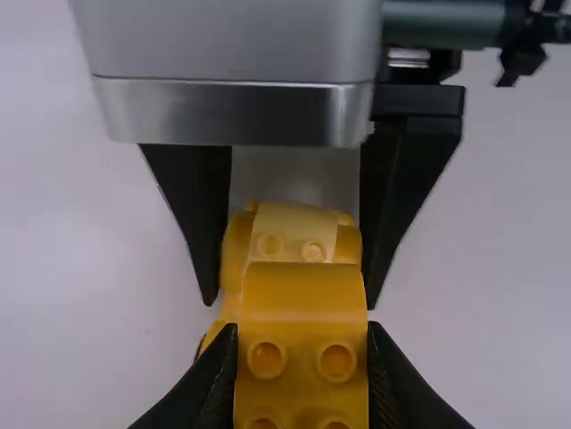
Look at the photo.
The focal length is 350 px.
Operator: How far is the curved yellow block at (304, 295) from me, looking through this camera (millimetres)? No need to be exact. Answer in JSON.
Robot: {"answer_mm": 90}
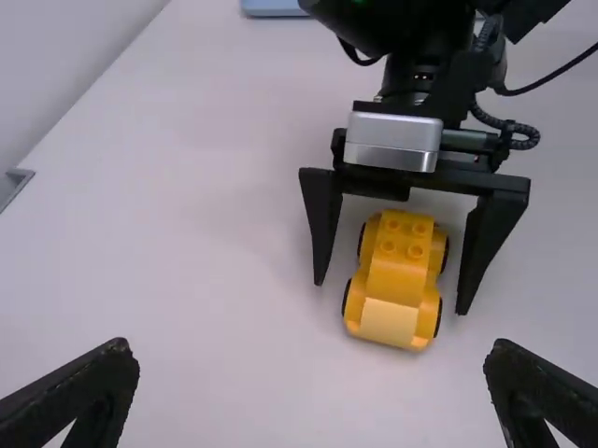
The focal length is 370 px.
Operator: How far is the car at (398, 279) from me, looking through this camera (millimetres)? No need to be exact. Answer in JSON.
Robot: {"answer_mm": 212}
